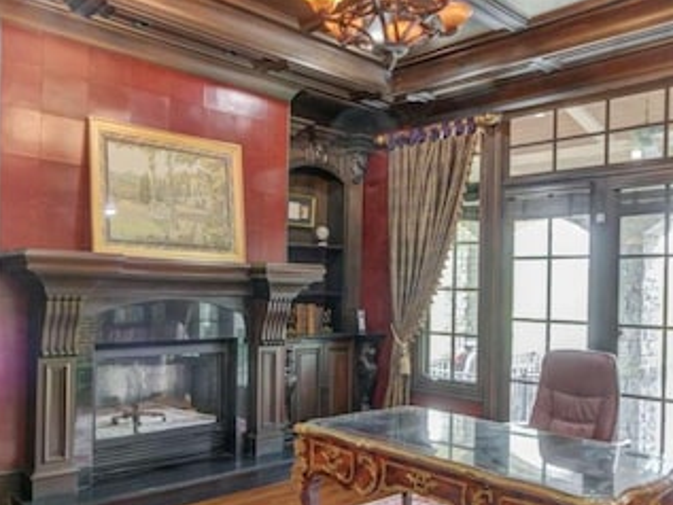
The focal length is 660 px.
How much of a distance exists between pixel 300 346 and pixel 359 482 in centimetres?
267

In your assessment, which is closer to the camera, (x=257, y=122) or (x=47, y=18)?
(x=47, y=18)

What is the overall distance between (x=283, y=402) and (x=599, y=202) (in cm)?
265

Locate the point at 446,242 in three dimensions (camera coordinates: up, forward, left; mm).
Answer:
(67, 5291, -896)

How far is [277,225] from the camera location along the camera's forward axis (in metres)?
5.08

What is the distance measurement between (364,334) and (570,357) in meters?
2.66

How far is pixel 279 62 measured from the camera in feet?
15.3

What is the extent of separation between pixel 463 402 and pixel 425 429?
97.2 inches

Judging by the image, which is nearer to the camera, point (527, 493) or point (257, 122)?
point (527, 493)

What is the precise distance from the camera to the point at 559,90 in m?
4.67

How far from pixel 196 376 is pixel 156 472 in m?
0.75

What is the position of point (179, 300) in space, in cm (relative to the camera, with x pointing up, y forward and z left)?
(-33, 441, 103)

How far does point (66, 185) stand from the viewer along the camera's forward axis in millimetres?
4094

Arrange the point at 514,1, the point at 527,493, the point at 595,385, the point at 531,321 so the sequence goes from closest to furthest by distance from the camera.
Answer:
the point at 527,493
the point at 595,385
the point at 514,1
the point at 531,321

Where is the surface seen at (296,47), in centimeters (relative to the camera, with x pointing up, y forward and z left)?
(136, 457, 26)

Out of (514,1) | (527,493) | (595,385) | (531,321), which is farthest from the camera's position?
(531,321)

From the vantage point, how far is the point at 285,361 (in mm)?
5015

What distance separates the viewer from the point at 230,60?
466cm

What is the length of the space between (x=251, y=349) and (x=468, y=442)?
237 centimetres

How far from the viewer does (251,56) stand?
4574 mm

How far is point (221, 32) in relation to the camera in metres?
4.23

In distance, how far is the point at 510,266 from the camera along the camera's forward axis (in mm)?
5020

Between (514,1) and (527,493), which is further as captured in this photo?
(514,1)
